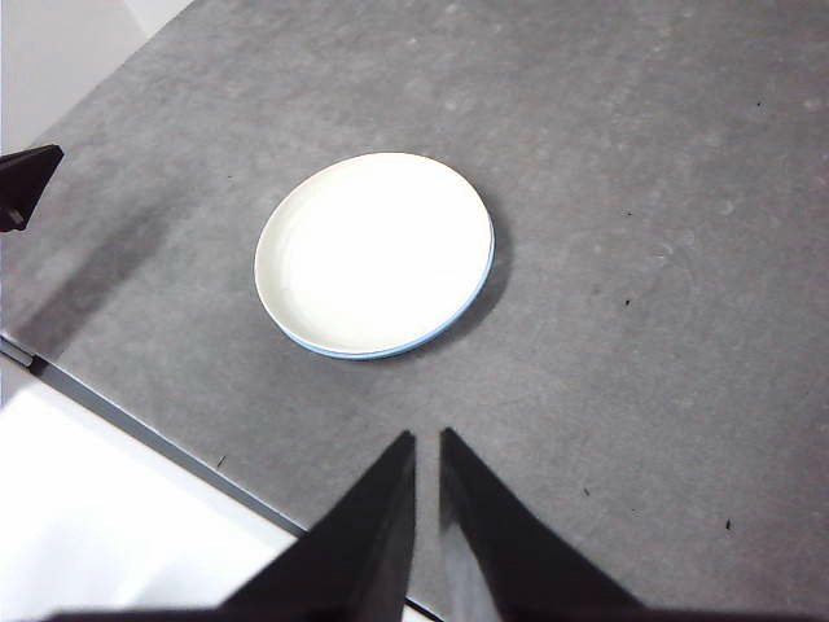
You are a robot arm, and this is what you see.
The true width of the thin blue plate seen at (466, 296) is 7.9 inches.
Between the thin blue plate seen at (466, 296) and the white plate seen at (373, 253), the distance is 4.2 inches.
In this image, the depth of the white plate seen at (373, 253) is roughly 20.1 inches.
